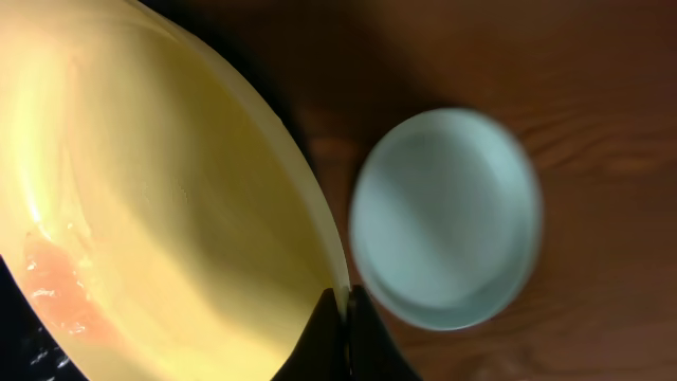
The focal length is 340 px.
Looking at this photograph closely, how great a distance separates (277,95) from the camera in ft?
0.902

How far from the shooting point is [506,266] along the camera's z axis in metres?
0.332

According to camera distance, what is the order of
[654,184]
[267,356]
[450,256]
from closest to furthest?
[267,356]
[450,256]
[654,184]

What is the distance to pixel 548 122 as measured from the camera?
1.213 feet

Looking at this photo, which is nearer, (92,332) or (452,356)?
(92,332)

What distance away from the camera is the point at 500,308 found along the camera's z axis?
333 mm

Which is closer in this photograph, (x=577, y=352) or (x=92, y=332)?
(x=92, y=332)

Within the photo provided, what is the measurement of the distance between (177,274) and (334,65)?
22.8cm

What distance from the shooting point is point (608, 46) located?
407 mm

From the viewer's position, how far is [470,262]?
321mm

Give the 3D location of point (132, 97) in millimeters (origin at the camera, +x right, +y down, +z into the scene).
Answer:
(-65, -29, 109)

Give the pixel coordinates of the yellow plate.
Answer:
[159,201]

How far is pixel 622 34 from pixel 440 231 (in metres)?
0.357

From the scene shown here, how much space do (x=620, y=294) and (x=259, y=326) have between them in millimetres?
458

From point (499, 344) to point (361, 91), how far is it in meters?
0.277

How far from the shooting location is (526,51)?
0.364 meters

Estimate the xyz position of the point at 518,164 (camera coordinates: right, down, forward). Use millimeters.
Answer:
(181, -24, 338)

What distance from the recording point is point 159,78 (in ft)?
0.355
